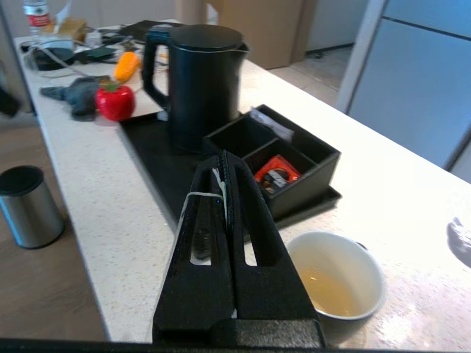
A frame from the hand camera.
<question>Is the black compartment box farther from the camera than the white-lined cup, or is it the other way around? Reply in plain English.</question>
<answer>Comparing the white-lined cup and the black compartment box, the more distant object is the black compartment box.</answer>
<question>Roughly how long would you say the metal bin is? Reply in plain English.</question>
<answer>In real life, the metal bin is about 39.2cm long.</answer>
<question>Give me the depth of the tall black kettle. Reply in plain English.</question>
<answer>In this image, the depth of the tall black kettle is roughly 50.3cm.</answer>
